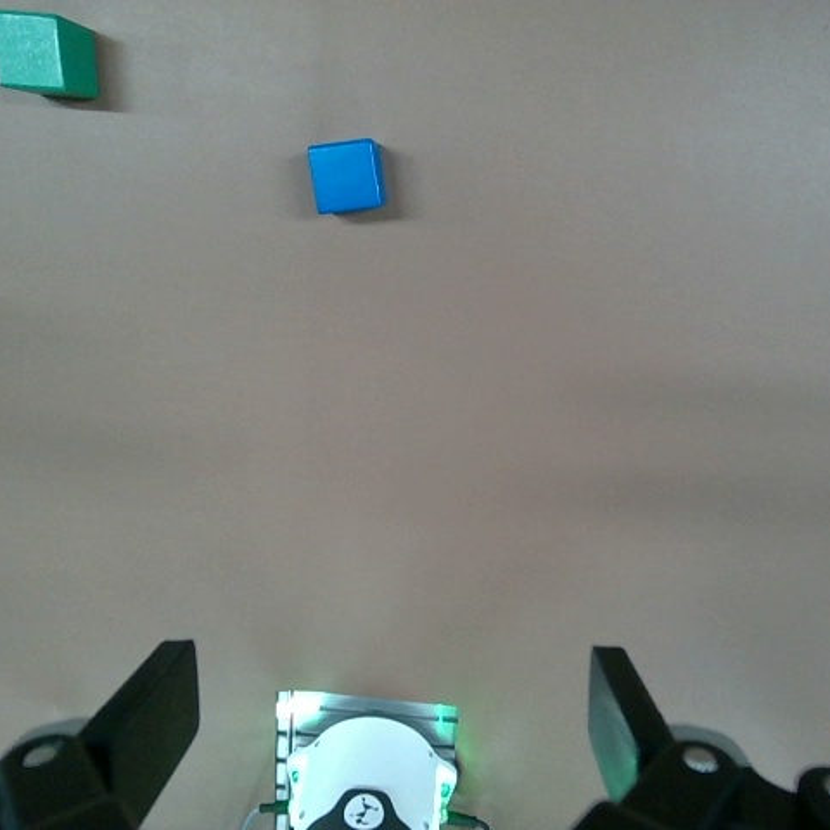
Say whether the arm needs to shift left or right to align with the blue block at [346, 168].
Left.
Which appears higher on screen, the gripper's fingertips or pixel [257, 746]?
The gripper's fingertips.
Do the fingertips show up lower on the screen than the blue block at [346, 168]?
Yes.
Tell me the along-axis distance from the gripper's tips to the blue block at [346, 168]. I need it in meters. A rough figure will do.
0.37 m.
